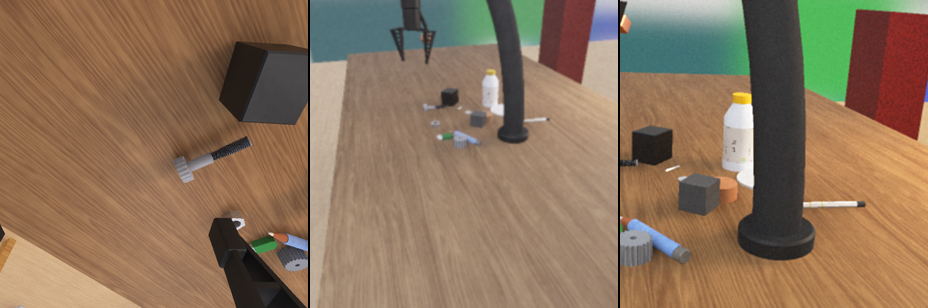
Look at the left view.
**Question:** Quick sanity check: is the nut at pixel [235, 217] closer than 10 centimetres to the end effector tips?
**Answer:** No

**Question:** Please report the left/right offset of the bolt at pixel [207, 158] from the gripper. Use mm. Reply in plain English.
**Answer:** The off-center distance of the bolt at pixel [207, 158] from the gripper centerline is 91 millimetres right.

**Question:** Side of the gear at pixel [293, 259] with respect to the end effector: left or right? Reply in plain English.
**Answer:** Compared with the jaws, the gear at pixel [293, 259] is off to the right.

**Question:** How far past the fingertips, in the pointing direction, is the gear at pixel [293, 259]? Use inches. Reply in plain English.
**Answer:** Along where the gripper points, the separation between its tips and the gear at pixel [293, 259] is 5.0 inches.

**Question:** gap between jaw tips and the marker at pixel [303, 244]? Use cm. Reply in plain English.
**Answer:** Distance from the claw tips to the marker at pixel [303, 244] is estimated at 36.7 centimetres.

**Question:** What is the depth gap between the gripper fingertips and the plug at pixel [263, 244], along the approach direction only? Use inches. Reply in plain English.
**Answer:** The along-axis distance from the fingertips to the plug at pixel [263, 244] works out to 5.4 inches.

